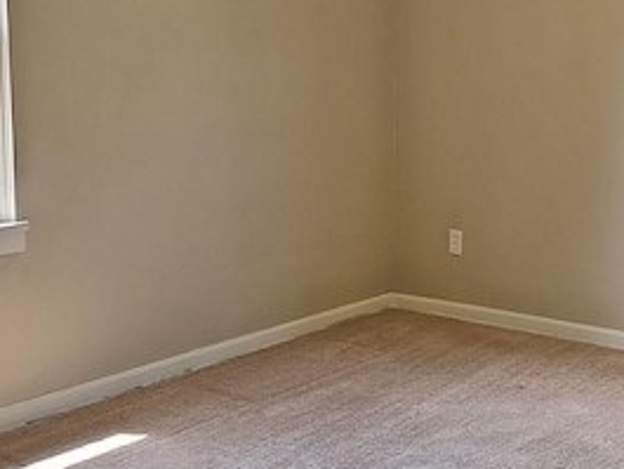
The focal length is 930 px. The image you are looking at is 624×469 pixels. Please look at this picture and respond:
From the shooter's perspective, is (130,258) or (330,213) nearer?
(130,258)

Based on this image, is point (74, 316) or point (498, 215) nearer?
point (74, 316)

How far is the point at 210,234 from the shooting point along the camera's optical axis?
4.17 meters

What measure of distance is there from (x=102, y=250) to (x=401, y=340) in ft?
4.89

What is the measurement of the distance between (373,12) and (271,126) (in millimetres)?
934

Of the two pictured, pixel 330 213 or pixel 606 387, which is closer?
pixel 606 387

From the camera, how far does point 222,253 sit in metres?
4.24

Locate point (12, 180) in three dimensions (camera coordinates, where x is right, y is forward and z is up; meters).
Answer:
(-1.03, 3.48, 0.20)

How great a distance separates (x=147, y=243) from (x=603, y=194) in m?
2.04

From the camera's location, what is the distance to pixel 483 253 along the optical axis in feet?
15.5

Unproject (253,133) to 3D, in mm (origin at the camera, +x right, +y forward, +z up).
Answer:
(-255, 4286, 463)

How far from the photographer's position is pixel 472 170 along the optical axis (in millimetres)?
4704

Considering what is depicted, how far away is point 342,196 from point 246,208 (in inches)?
25.6

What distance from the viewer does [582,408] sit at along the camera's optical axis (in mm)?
3527

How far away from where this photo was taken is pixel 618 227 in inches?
164

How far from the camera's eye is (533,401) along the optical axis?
3.63m

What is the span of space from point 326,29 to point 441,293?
151 cm

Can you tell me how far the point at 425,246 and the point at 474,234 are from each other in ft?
1.09

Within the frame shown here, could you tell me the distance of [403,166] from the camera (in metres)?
5.00

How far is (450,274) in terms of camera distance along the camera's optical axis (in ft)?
16.1

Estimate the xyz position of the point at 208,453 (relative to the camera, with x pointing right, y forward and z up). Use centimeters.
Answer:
(-33, 328, -72)
